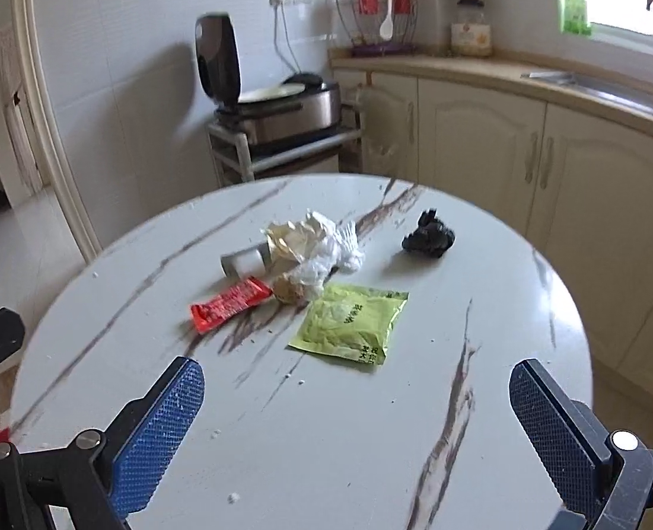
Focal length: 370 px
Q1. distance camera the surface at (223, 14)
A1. The surface at (223, 14) has a depth from the camera of 73.4 cm.

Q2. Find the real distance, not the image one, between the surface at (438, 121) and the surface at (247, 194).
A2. A string stretched from the surface at (438, 121) to the surface at (247, 194) would measure 74.3 cm.

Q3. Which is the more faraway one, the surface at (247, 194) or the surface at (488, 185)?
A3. From the camera's viewpoint, the farther of the surface at (247, 194) and the surface at (488, 185) is the surface at (488, 185).

